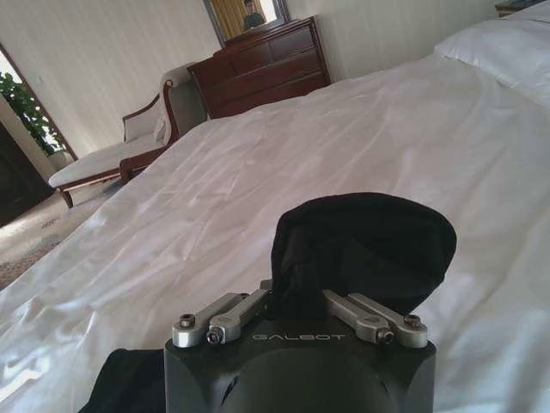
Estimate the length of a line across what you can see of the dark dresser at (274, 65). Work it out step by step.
True size ≈ 112.7 cm
Edges: (199, 89), (322, 50)
Size in pixels = √((322 − 199)² + (89 − 50)²) = 129 px
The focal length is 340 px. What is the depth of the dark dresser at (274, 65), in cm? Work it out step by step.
Depth = focal length × true size / size in pixels = 340 × 112.7 / 129 = 297.0 cm
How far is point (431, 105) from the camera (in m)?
0.771
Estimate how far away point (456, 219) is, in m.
0.446
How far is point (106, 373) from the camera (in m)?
0.367
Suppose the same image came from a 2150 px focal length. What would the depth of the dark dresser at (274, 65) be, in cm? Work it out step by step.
Depth = focal length × true size / size in pixels = 2150 × 112.7 / 129 = 1878.3 cm
